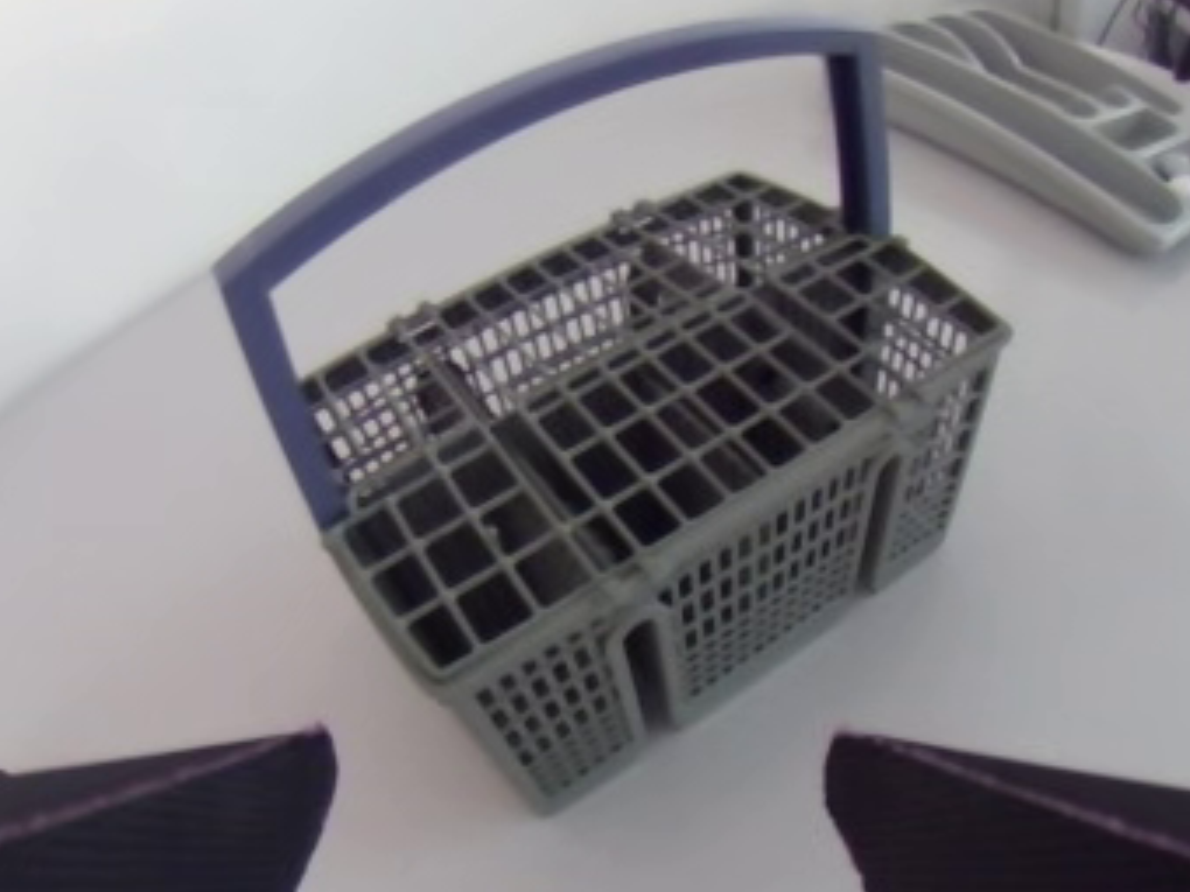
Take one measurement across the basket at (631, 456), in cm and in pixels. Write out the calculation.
True size ≈ 18.1 cm
Edges: (547, 253), (798, 645)
Size in pixels = √((798 − 547)² + (645 − 253)²) = 465 px
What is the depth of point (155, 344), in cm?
54.9
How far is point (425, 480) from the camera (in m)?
0.227
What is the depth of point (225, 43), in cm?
49.0
